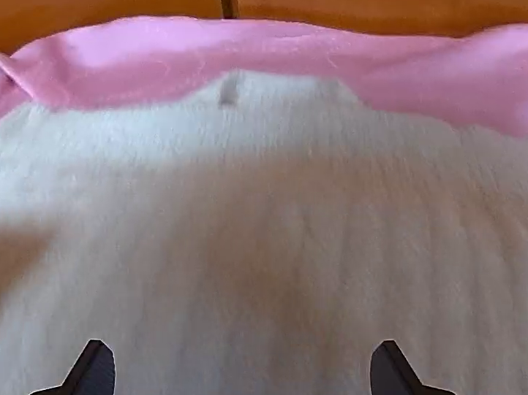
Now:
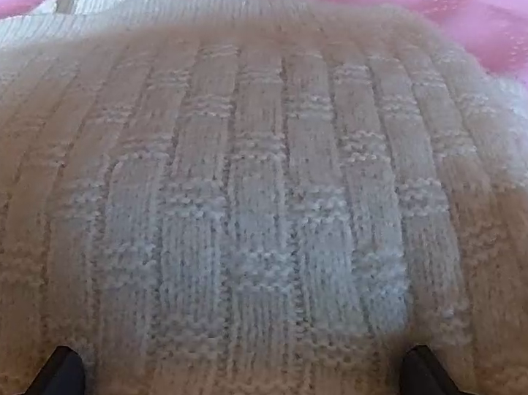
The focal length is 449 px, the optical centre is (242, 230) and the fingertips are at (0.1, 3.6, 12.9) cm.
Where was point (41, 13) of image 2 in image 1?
[204, 107]
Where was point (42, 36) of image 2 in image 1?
[223, 137]
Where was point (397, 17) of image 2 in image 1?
out of view
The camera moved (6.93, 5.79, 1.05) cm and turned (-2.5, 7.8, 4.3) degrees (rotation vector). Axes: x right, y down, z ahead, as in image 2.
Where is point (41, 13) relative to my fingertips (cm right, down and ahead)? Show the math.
Same point in image 1: (204, 107)
Lens distortion: too large to triangulate
Depth by eye ≈ 24.6 cm
Right of the camera ≈ -13.1 cm
Down from the camera ≈ -14.1 cm
From the fingertips = (right, down, depth) - fingertips = (-13.1, -14.1, 24.6) - (0.1, 3.6, 12.9) = (-13.2, -17.7, 11.7) cm
Between the fingers? no
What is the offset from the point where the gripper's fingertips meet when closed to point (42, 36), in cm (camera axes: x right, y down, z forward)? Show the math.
Same point in image 1: (223, 137)
Lens distortion: too large to triangulate
Depth by eye ≈ 21.9 cm
Right of the camera ≈ -11.4 cm
Down from the camera ≈ -11.0 cm
From the fingertips = (right, down, depth) - fingertips = (-11.4, -11.0, 21.9) - (0.1, 3.6, 12.9) = (-11.5, -14.6, 9.0) cm
Between the fingers? no
